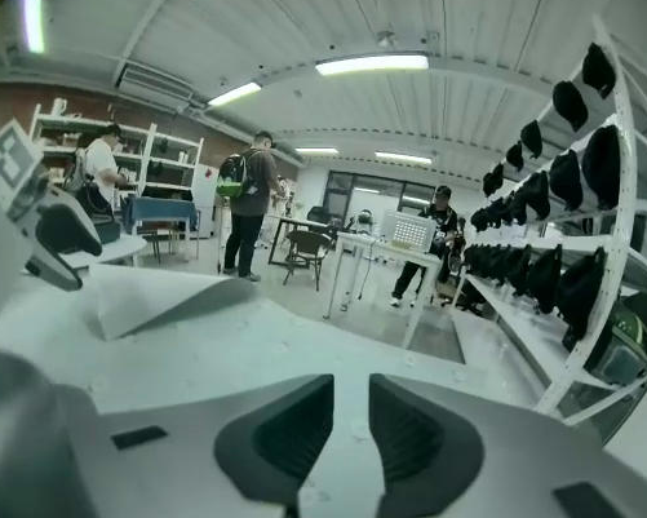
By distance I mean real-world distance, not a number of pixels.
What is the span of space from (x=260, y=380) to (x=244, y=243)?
7.057 feet

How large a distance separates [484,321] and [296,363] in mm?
2573

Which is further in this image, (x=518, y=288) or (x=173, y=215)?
(x=173, y=215)

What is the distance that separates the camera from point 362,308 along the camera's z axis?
2082 mm

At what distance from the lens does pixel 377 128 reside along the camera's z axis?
354.5 centimetres

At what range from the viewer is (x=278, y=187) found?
1.98 meters

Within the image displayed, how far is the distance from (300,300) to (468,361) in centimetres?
162.3

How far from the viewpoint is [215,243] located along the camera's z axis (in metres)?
3.95

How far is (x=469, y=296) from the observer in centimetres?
232.1

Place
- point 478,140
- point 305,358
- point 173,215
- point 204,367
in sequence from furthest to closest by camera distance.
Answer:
point 478,140
point 173,215
point 305,358
point 204,367

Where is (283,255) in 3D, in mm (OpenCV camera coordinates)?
(-799, -82, 3905)

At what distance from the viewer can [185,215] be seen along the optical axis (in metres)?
2.32

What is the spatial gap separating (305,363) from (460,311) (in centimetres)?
248.5

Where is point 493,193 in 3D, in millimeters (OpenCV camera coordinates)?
(1724, -734, 1536)

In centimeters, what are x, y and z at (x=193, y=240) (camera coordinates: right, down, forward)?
(-273.4, -41.5, 379.9)

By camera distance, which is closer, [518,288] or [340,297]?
[518,288]

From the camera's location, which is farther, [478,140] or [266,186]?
[478,140]

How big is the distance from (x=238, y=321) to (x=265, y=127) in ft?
18.83

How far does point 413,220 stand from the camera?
4.707ft

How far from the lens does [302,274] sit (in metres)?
2.93

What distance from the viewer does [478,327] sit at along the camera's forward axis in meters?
1.58

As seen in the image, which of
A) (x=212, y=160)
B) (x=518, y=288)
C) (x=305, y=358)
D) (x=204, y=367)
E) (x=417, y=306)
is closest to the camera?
(x=204, y=367)

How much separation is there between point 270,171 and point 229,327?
6.250ft
